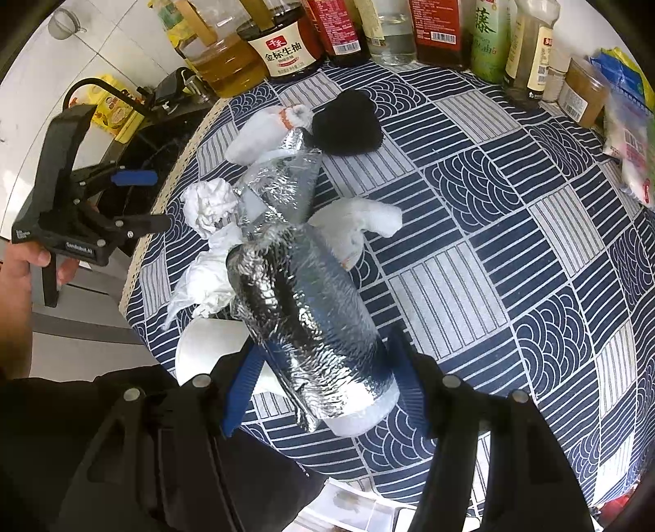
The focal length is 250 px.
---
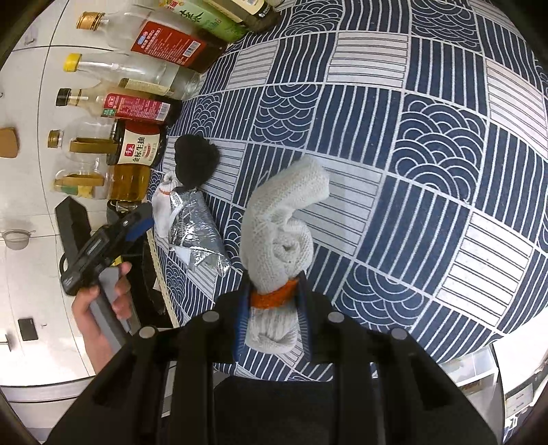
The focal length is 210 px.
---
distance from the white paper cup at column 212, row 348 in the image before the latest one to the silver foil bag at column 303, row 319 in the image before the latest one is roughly 10cm
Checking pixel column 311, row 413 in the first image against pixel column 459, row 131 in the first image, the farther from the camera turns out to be pixel column 459, row 131 in the first image.
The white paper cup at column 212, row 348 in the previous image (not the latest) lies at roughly 15cm from the camera.
